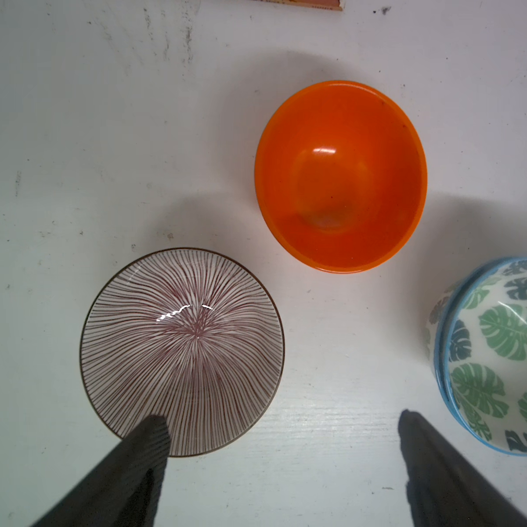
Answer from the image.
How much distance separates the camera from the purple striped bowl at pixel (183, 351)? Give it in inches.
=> 8.4
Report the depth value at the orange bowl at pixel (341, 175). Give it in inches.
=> 9.1
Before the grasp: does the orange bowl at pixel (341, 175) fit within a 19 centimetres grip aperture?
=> Yes
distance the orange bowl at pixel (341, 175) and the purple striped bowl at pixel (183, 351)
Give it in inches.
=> 6.7
